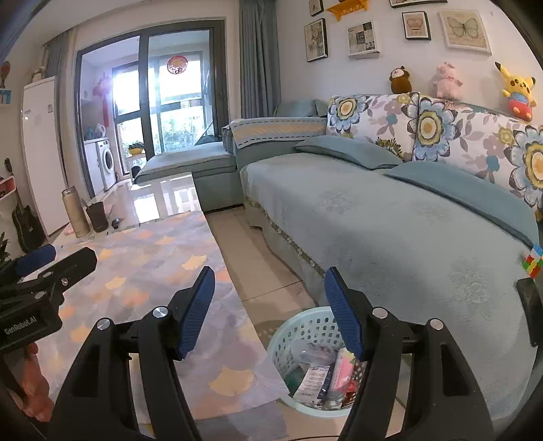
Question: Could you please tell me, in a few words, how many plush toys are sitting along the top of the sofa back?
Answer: Three plush toys

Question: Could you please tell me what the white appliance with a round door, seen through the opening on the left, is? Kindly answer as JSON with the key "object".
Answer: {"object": "washing machine"}

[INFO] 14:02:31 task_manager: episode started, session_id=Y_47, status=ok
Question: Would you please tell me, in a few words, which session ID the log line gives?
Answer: Session ID Y_47

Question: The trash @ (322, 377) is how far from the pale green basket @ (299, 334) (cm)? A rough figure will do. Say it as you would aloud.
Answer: Thirteen centimetres

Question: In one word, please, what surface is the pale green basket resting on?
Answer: Floor

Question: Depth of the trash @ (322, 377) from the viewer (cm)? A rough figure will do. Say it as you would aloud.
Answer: Thirty-nine centimetres

